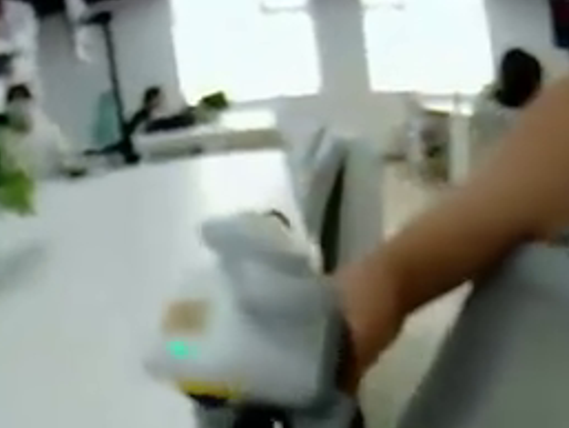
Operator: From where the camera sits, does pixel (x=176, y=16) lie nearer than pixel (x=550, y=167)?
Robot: No
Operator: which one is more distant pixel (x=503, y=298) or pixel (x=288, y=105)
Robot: pixel (x=288, y=105)
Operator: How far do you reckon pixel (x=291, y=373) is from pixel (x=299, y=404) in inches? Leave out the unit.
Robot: 0.7
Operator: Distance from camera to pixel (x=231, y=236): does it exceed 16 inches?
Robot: No
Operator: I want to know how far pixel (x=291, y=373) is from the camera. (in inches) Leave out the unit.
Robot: 6.7
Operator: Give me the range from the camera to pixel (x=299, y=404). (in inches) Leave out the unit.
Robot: 7.0
